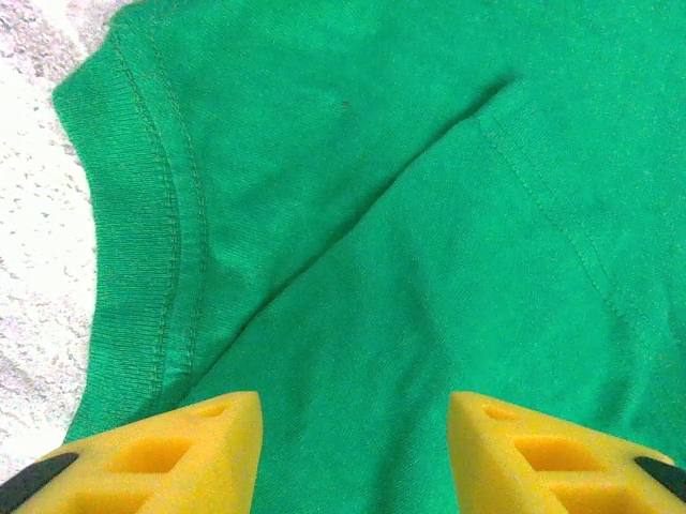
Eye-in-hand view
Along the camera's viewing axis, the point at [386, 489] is one hundred thirty-two millimetres out.
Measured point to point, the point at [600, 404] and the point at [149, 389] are one hundred fifty-nine millimetres apart.
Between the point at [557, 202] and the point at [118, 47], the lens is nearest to the point at [118, 47].
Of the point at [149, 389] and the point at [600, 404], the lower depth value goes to the point at [149, 389].
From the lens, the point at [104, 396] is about one hundred seven millimetres away.
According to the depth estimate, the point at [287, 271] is one hundred twenty millimetres from the camera.
